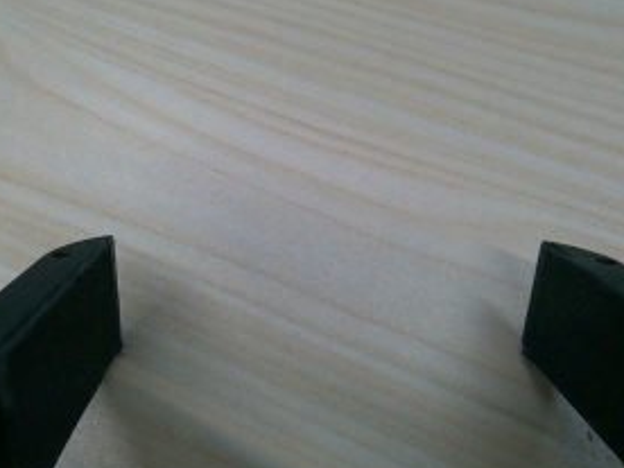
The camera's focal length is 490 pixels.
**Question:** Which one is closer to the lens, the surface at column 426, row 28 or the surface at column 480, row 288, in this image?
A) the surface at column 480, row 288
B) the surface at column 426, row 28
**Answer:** A

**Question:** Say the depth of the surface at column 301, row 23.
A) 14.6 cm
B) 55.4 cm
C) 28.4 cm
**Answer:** A

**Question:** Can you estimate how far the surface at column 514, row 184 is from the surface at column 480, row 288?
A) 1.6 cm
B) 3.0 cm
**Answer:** B

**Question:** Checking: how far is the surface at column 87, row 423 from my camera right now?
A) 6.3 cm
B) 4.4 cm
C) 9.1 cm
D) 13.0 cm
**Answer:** C

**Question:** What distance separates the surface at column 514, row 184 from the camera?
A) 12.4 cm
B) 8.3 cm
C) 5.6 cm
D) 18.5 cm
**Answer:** A

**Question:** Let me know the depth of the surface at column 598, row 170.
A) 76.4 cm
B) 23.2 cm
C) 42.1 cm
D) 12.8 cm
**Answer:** D

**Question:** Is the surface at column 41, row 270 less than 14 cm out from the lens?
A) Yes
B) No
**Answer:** A

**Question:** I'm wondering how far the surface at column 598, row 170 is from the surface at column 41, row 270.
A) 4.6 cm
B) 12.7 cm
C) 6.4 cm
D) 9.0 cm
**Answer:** B

